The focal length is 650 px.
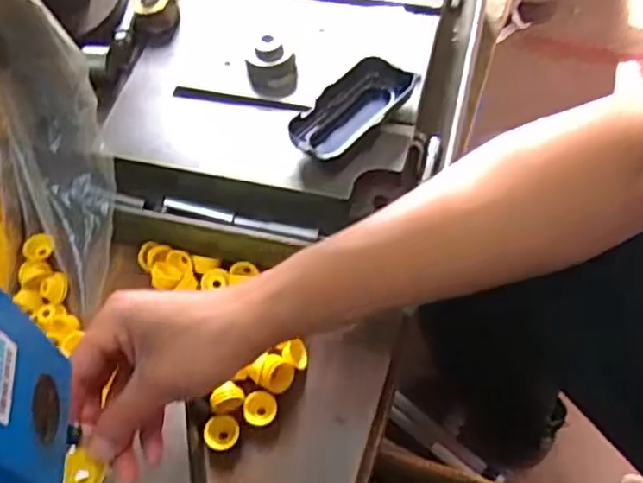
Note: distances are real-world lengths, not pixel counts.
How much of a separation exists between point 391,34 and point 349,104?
128mm

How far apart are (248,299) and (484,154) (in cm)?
16.7

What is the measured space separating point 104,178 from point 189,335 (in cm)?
23.9

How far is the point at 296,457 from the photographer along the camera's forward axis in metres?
0.464

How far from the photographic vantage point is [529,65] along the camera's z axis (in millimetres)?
1161

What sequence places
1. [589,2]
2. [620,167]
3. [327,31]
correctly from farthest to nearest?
1. [589,2]
2. [327,31]
3. [620,167]

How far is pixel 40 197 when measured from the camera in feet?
1.732

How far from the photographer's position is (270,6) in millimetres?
600

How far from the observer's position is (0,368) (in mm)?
220

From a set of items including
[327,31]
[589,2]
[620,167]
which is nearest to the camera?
[620,167]

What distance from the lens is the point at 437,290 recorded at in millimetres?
391

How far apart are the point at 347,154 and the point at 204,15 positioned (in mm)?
228

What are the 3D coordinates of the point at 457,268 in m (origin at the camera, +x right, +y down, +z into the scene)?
(0.079, 0.016, 0.382)

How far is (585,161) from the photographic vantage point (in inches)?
14.09

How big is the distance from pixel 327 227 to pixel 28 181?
9.86 inches

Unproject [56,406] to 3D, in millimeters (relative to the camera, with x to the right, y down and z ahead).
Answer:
(-109, 68, 263)

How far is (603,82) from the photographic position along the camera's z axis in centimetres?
118.2

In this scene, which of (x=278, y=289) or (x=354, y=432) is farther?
(x=354, y=432)

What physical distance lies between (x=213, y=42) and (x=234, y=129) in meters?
0.105

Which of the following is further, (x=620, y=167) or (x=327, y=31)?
(x=327, y=31)

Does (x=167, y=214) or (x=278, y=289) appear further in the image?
(x=167, y=214)

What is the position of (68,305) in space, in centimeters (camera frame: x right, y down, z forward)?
(-20.6, 5.2, 52.4)

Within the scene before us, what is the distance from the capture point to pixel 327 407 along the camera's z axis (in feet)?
1.577
